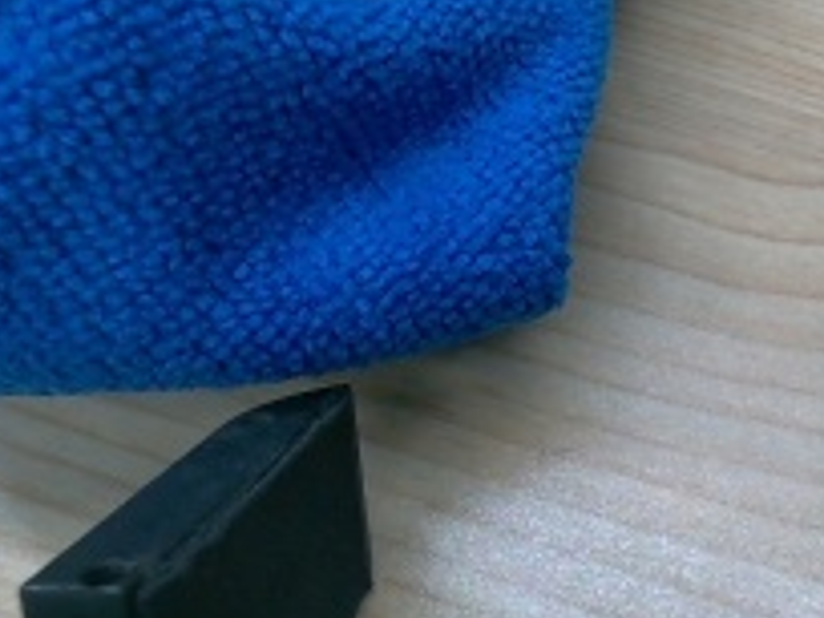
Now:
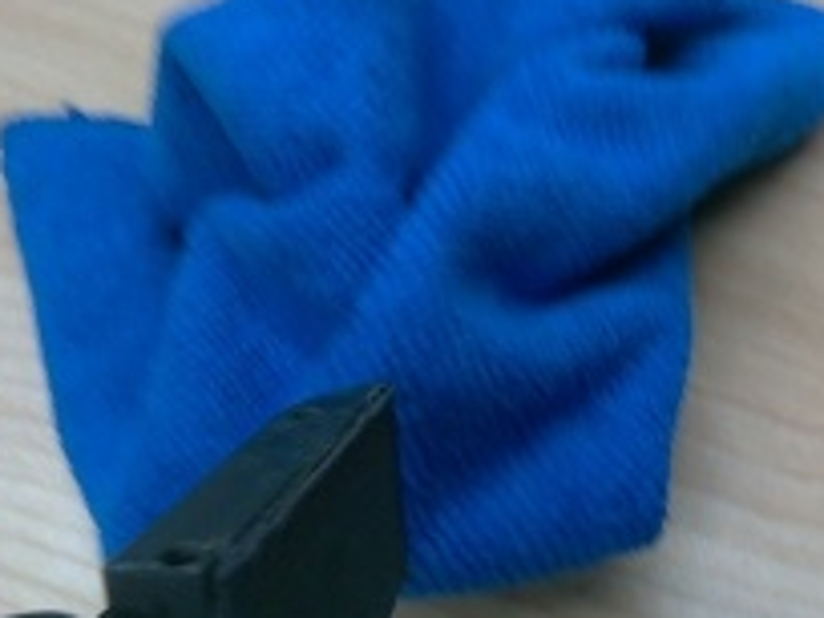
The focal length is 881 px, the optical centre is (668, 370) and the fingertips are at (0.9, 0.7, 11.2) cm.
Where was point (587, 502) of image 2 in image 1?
[451, 242]
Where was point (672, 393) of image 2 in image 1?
[576, 105]
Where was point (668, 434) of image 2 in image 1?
[571, 158]
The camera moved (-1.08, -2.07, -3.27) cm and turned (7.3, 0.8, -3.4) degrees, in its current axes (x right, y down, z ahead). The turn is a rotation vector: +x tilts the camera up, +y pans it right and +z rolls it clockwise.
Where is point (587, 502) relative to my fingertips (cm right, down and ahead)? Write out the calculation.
Same point in image 1: (451, 242)
Lens distortion: small
Without the rotation = (451, 242) rotated by (-7.3, -0.8, 3.4) degrees = (445, 342)
Shift in y = 342 - 502 = -160 px
Pixels from centre = 342 - 370 = -28 px
Depth = (focal length × move down - pixels from centre × move ahead) / shift = (881 × (-2.07) - (-28) × (-3.27)) / (-160) = (-1823.67 - 91.56) / (-160) = -1915.23 / (-160) = 12.0 cm
Right of the camera = (x - centre x) × depth / focal length = (587 - 668) × 12.0 / 881 = -1.1 cm
Down from the camera = (y - centre y) × depth / focal length = (502 - 370) × 12.0 / 881 = 1.8 cm
From the fingertips = (right, down, depth) - fingertips = (-1.1, 1.8, 12.0) - (0.9, 0.7, 11.2) = (-2.0, 1.1, 0.8) cm
Between the fingers? maybe
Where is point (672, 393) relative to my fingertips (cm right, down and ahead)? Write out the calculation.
Same point in image 1: (576, 105)
Lens distortion: small
Without the rotation = (576, 105) rotated by (-7.3, -0.8, 3.4) degrees = (579, 218)
Shift in y = 218 - 393 = -175 px
Pixels from centre = 218 - 370 = -152 px
Depth = (focal length × move down - pixels from centre × move ahead) / shift = (881 × (-2.07) - (-152) × (-3.27)) / (-175) = (-1823.67 - 497.04) / (-175) = -2320.71 / (-175) = 13.3 cm
Right of the camera = (x - centre x) × depth / focal length = (672 - 668) × 13.3 / 881 = 0.1 cm
Down from the camera = (y - centre y) × depth / focal length = (393 - 370) × 13.3 / 881 = 0.3 cm
From the fingertips = (right, down, depth) - fingertips = (0.1, 0.3, 13.3) - (0.9, 0.7, 11.2) = (-0.8, -0.4, 2.1) cm
Between the fingers? no
